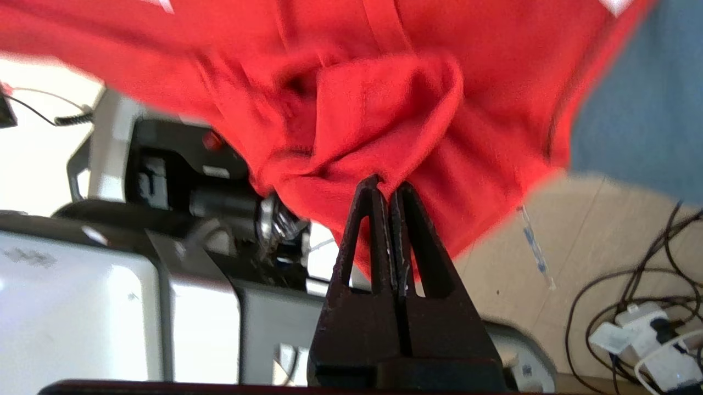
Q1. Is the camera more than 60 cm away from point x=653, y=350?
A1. Yes

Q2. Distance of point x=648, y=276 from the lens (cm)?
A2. Around 79.4 cm

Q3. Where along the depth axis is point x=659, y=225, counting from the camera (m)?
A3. Around 0.749 m

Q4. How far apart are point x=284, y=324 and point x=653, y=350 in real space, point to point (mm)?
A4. Around 972 mm

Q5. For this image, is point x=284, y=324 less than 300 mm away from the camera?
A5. Yes

